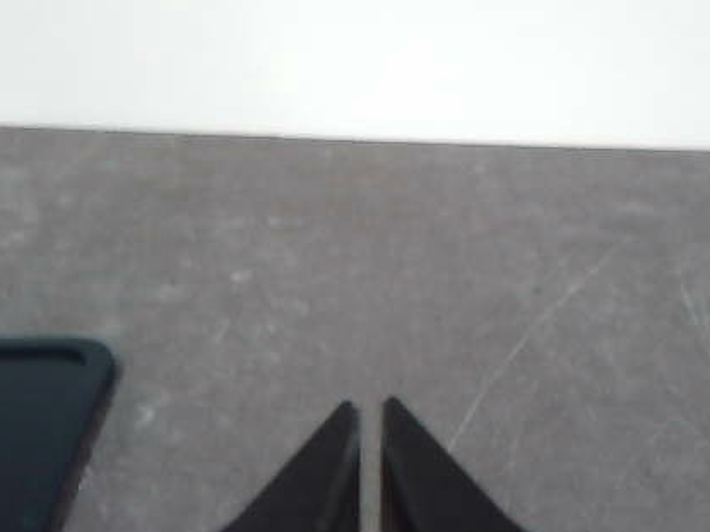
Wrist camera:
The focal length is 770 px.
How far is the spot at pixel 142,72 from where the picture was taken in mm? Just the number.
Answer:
690
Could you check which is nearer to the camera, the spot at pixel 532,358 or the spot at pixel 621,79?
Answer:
spot at pixel 532,358
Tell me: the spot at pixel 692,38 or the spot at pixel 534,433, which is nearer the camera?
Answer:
spot at pixel 534,433
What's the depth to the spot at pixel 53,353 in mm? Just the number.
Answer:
389
